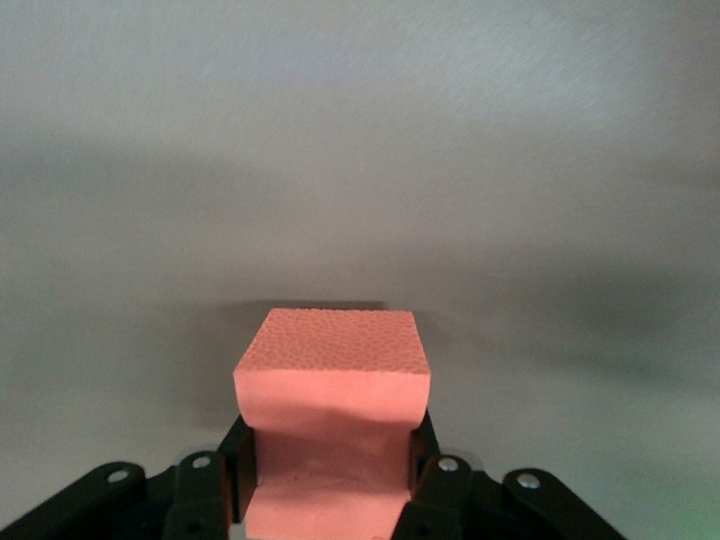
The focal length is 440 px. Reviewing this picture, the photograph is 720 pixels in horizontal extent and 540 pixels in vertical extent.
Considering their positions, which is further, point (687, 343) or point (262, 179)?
point (687, 343)

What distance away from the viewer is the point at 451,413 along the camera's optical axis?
0.223 meters

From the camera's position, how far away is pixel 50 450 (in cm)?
21.9

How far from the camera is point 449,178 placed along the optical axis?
182 millimetres

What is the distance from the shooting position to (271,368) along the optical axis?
0.431 feet

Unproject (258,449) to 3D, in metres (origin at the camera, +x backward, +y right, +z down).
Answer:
(-0.141, -0.034, 0.057)

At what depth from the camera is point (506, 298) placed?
20.2 cm

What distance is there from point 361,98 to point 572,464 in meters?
0.220

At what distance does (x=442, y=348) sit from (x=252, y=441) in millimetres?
105

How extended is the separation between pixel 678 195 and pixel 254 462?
204 mm

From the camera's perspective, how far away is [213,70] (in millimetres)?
163

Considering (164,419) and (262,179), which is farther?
(164,419)

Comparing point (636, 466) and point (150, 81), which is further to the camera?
point (636, 466)

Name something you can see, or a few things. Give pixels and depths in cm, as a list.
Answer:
- orange block (333,388): 13.2 cm

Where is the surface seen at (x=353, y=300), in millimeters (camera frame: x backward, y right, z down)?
(-198, -4, 12)

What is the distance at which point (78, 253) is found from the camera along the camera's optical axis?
0.606 feet

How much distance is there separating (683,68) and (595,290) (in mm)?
97

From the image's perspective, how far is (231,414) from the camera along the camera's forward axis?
0.216 meters
